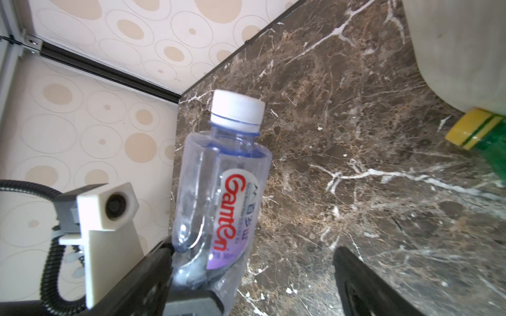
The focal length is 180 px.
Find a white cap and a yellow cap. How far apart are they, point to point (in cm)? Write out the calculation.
White cap: at (236, 110), depth ≈ 9.5 cm
Yellow cap: at (462, 138), depth ≈ 15.3 cm
Offset across the image ≈ 19.1 cm
Depth offset = 15.3 − 9.5 = 5.8 cm
Straight-line distance = √(offset across the image² + depth offset²) = √(19.1² + 5.8²) = 20.0 cm
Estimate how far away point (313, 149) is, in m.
0.290
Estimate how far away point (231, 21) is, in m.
0.432
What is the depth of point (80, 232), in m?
0.133
